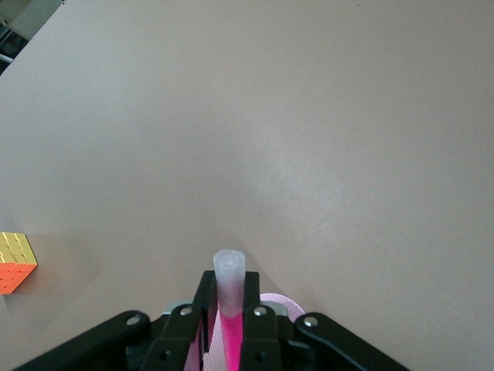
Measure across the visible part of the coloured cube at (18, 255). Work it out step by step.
True span ≈ 7.1 cm
Edge pixels: (18, 233), (18, 285)
Apparent span = 285 - 233 = 52 px
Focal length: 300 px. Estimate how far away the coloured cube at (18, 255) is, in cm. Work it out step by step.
Depth = focal length * true span / apparent span = 300 * 7.1 / 52 = 41.0 cm
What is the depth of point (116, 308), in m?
0.349
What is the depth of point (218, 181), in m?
0.341
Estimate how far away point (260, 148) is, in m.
0.332
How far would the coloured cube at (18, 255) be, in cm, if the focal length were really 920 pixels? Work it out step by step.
Depth = focal length * true span / apparent span = 920 * 7.1 / 52 = 125.6 cm
